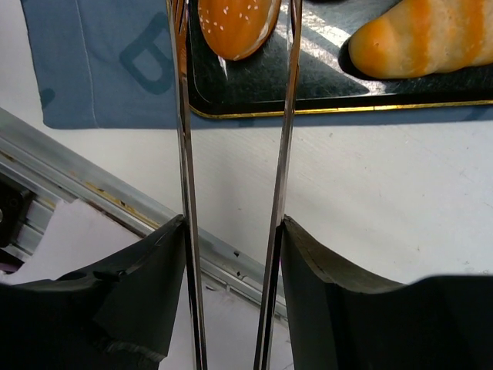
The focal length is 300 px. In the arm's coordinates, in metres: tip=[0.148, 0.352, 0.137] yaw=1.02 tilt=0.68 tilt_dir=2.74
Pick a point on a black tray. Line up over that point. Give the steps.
Black tray: at (250, 90)
Spot straight below the gripper: (255, 179)
Error right in the picture ≈ -0.005 m
Error up in the picture ≈ 0.075 m
Picture right, in the arm's axes = (cos(yaw), sin(yaw)) = (cos(1.02), sin(1.02)) = (0.523, 0.852)
Picture up, in the arm's axes = (-sin(yaw), cos(yaw)) = (-0.852, 0.523)
Move = error right × picture right + error up × picture up = -0.005 × (0.523, 0.852) + 0.075 × (-0.852, 0.523) = (-0.067, 0.035) m
New position = tip + move = (0.148, 0.352) + (-0.067, 0.035) = (0.081, 0.387) m
Length of the move = √((-0.067)² + 0.035²) = 0.076 m
Lined up already (within 0.02 m)? 0.076 ≥ 0.02, so no
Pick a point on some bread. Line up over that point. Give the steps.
Bread: at (236, 26)
Spot straight below the gripper: (255, 179)
Error right in the picture ≈ -0.009 m
Error up in the picture ≈ 0.111 m
Picture right, in the arm's axes = (cos(yaw), sin(yaw)) = (cos(1.02), sin(1.02)) = (0.523, 0.852)
Picture up, in the arm's axes = (-sin(yaw), cos(yaw)) = (-0.852, 0.523)
Move = error right × picture right + error up × picture up = -0.009 × (0.523, 0.852) + 0.111 × (-0.852, 0.523) = (-0.099, 0.050) m
New position = tip + move = (0.148, 0.352) + (-0.099, 0.050) = (0.049, 0.402) m
Length of the move = √((-0.099)² + 0.050²) = 0.111 m
Lined up already (within 0.02 m)? 0.111 ≥ 0.02, so no
